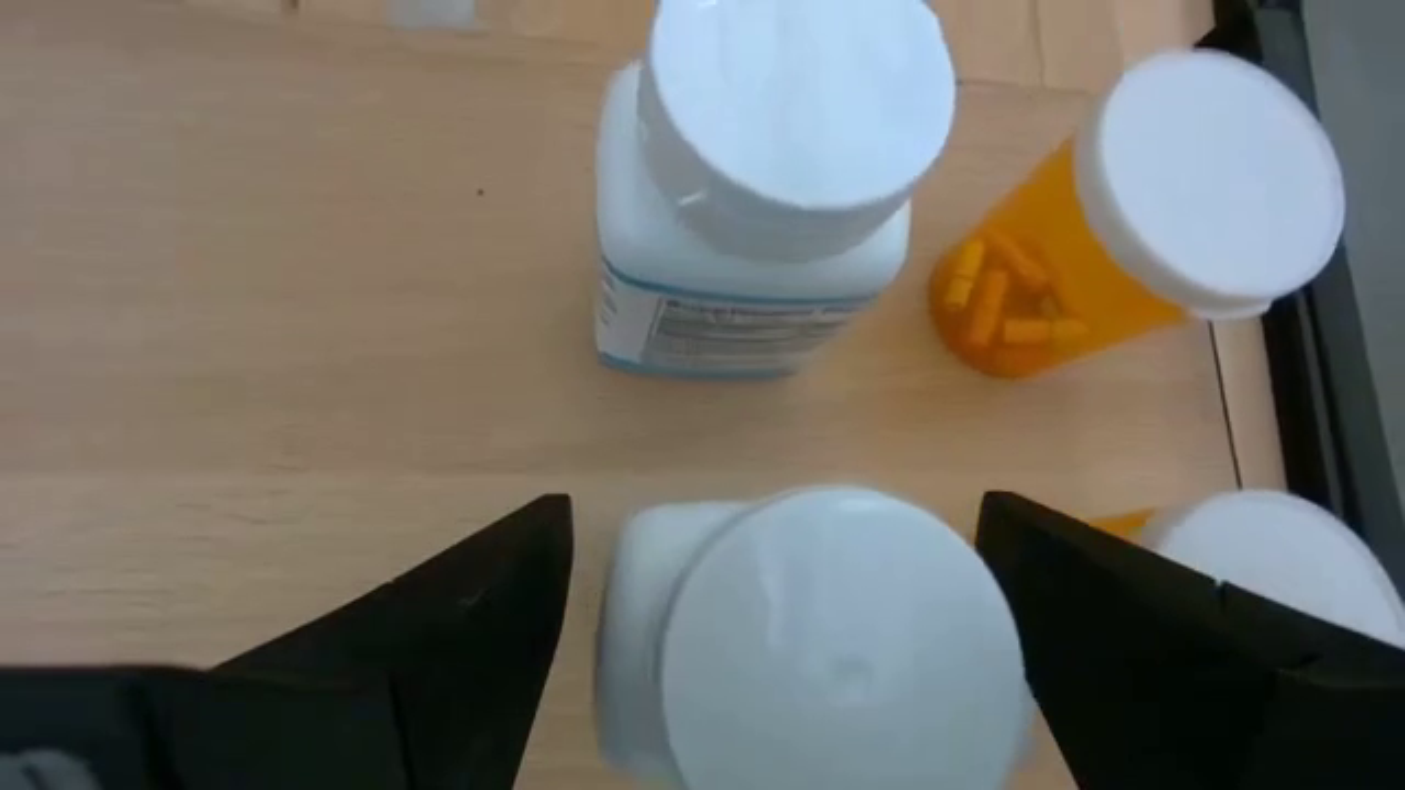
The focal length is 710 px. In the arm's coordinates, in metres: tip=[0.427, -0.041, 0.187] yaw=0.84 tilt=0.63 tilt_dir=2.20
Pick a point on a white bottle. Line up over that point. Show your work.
White bottle: at (782, 102)
Going straight down, the gripper lands at: (772, 517)
Error right in the image ≈ -0.007 m
Error up in the image ≈ 0.044 m
Image right, in the arm's axes = (cos(yaw), sin(yaw)) = (cos(0.84), sin(0.84)) = (0.667, 0.745)
Image up, in the arm's axes = (-sin(yaw), cos(yaw)) = (-0.745, 0.667)
Move = error right × image right + error up × image up = -0.007 × (0.667, 0.745) + 0.044 × (-0.745, 0.667) = (-0.037, 0.024) m
New position = tip + move = (0.427, -0.041) + (-0.037, 0.024) = (0.390, -0.017) m
Distance to move = √((-0.037)² + 0.024²) = 0.044 m
Lined up to begin with (within 0.02 m)? 0.044 ≥ 0.02, so no
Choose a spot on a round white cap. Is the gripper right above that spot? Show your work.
Round white cap: at (1212, 198)
Going straight down, the gripper lands at: (772, 517)
Error right in the image ≈ 0.066 m
Error up in the image ≈ 0.048 m
Image right, in the arm's axes = (cos(yaw), sin(yaw)) = (cos(0.84), sin(0.84)) = (0.667, 0.745)
Image up, in the arm's axes = (-sin(yaw), cos(yaw)) = (-0.745, 0.667)
Move = error right × image right + error up × image up = 0.066 × (0.667, 0.745) + 0.048 × (-0.745, 0.667) = (0.008, 0.081) m
New position = tip + move = (0.427, -0.041) + (0.008, 0.081) = (0.435, 0.040) m
Distance to move = √(0.008² + 0.081²) = 0.081 m
Lined up (within 0.02 m)? 0.081 ≥ 0.02, so no
